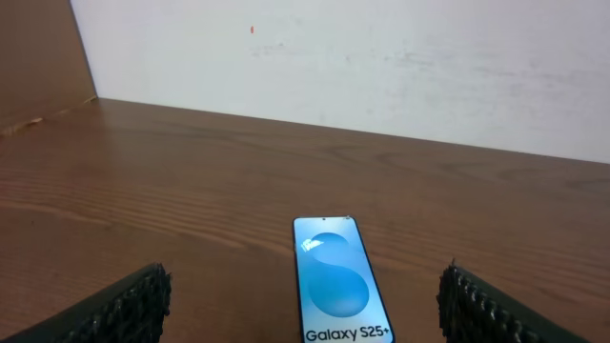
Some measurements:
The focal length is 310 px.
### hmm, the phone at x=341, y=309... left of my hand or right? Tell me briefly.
The phone at x=341, y=309? right.

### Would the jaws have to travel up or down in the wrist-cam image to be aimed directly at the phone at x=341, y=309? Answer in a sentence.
Move down in the image.

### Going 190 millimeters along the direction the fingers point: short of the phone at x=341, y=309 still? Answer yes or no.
no

